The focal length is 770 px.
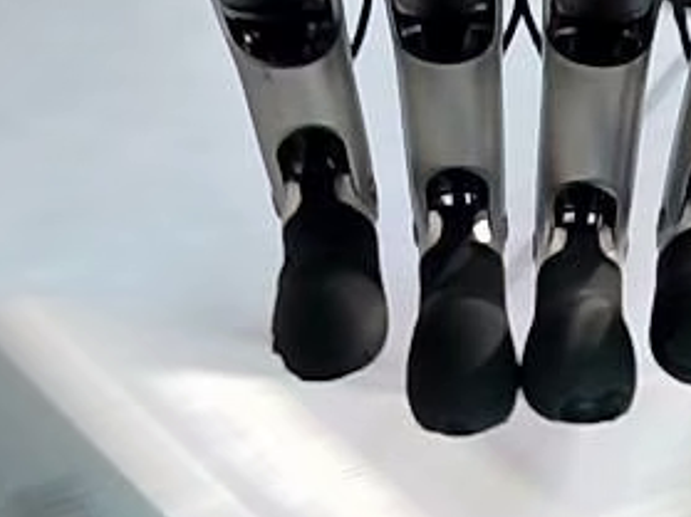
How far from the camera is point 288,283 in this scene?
0.125m

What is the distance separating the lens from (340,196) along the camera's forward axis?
0.431 ft

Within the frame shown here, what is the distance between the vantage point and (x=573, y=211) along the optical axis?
13.3cm

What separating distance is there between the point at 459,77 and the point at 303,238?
37 mm

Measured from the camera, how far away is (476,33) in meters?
0.127

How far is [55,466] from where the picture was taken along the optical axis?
0.274 meters

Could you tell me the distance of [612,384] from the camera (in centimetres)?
10.9

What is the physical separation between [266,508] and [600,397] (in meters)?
0.212

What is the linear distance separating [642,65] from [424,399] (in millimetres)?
64

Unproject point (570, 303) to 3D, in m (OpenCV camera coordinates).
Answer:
(0.034, 0.007, 0.115)

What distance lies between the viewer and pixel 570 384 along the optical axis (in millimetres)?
110

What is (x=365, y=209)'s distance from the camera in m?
0.134

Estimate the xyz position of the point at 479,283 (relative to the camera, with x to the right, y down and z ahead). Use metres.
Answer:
(0.022, 0.004, 0.127)

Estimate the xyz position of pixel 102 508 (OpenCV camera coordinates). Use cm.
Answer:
(-7.5, 8.0, 26.4)

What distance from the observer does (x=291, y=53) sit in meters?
0.123
